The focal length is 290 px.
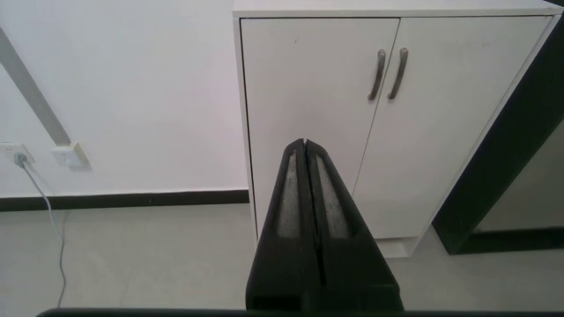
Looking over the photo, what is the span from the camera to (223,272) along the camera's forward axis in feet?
3.31

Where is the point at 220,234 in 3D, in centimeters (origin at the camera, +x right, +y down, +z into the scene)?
(-23.0, 28.0, 110.8)

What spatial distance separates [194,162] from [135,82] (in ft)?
1.12

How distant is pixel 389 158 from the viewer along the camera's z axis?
27.21 inches

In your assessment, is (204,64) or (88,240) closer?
(204,64)

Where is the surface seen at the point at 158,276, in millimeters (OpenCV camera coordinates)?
(-424, 396, 993)

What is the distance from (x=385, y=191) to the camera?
78.0 centimetres

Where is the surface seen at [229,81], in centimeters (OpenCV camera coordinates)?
(-14.9, -23.6, 84.3)

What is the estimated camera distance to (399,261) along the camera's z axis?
105.0 cm

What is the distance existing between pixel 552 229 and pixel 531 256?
0.14 meters

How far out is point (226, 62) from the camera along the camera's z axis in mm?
802

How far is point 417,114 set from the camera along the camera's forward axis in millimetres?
606

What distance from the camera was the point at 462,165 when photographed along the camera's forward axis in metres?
0.72

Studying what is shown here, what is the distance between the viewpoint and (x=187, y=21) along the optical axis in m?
0.72

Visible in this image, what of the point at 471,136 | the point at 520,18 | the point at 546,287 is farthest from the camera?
the point at 546,287

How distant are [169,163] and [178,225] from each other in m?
0.26

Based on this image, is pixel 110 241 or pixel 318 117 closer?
pixel 318 117

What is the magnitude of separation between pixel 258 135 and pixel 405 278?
0.79 m

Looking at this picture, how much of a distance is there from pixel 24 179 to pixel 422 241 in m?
1.52

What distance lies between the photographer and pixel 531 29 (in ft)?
1.64

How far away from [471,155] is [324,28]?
504mm

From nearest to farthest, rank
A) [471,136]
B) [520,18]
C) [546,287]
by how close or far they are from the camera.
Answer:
[520,18] < [471,136] < [546,287]

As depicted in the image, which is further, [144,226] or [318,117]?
[144,226]
